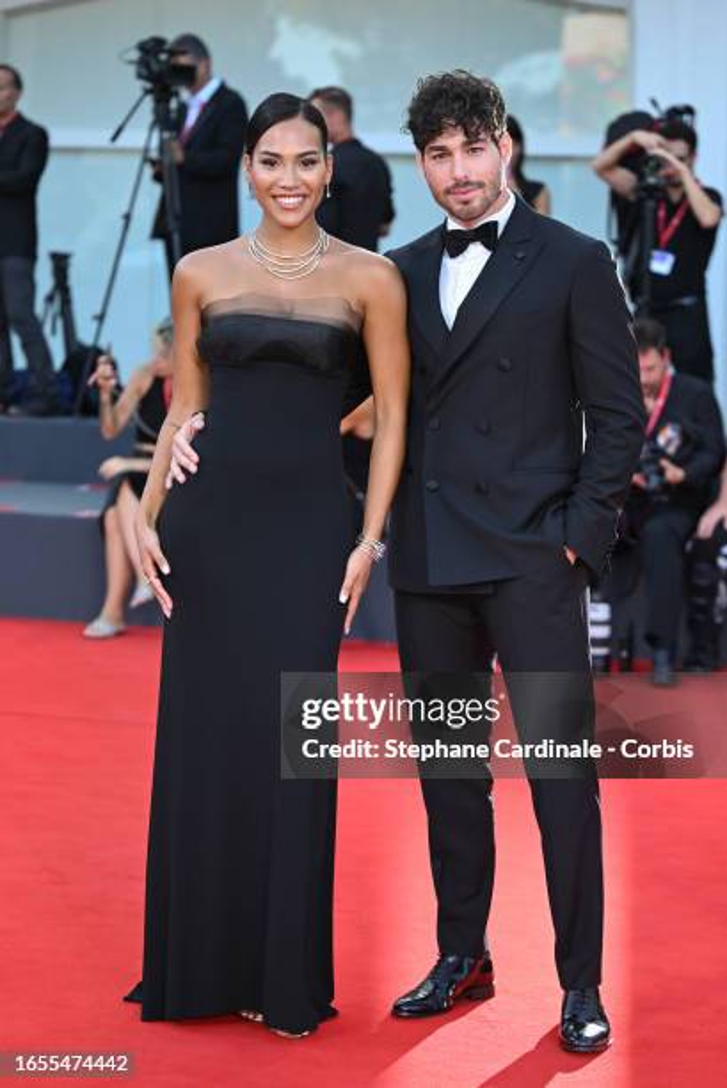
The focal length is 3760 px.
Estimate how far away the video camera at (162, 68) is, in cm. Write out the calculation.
Endpoints: (133, 65), (193, 66)
True size ≈ 23.0 cm
Size in the image = √((193 - 133)² + (66 - 65)²) = 60 px
Depth = focal length × true size / size in the image = 3760 × 23.0 / 60 = 1441.3 cm
